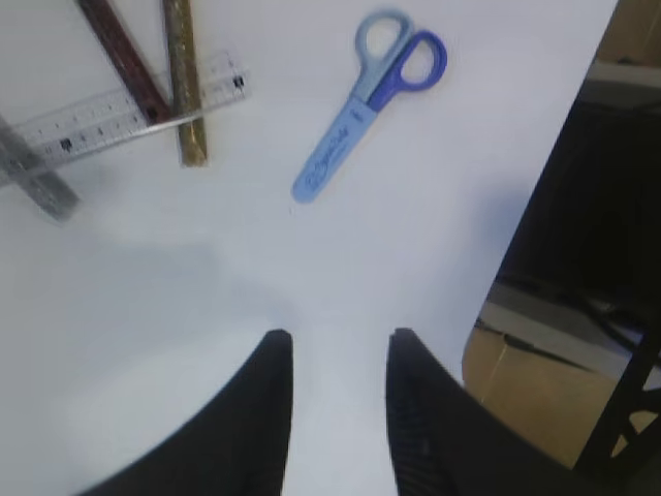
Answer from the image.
Q1. How far into the scene is the spot at column 125, row 254, counting from the camera (m)?
A1. The depth of the spot at column 125, row 254 is 0.306 metres.

Q2. Next, the distance between the spot at column 319, row 98 and the spot at column 407, row 106. [m]
A2. Taking depth into account, the spot at column 319, row 98 and the spot at column 407, row 106 are 0.052 metres apart.

Q3. Estimate, in the real 3D scene, the distance from the spot at column 529, row 454 to the spot at column 125, row 254. [m]
A3. The estimated distance from the spot at column 125, row 254 to the spot at column 529, row 454 is 0.280 metres.

Q4. the spot at column 407, row 106 further from lens than the spot at column 529, row 454
Write 1 for yes and 0 for no.
A4. 1

